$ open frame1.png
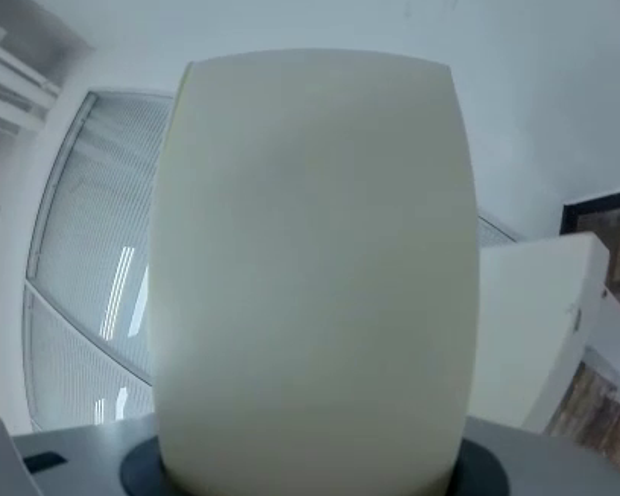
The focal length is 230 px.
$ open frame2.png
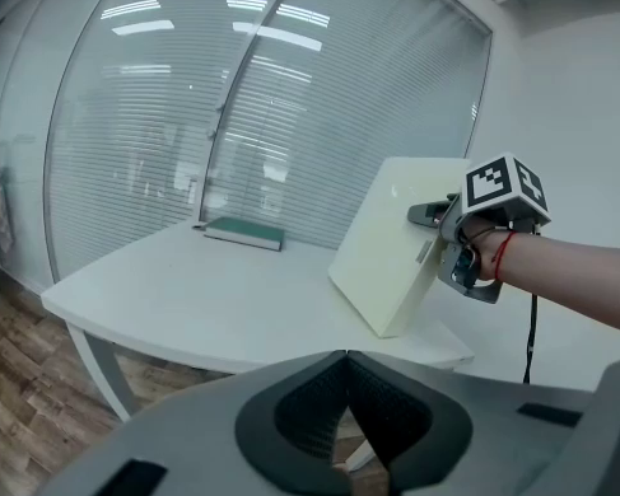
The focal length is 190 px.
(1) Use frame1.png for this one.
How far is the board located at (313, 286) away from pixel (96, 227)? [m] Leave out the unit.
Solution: 1.171
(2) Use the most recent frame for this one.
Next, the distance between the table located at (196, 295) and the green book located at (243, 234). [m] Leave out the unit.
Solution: 0.313
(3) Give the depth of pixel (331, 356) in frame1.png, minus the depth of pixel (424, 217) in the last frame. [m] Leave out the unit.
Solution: -0.198
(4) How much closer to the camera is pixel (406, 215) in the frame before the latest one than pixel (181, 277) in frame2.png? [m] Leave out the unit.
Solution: 0.305
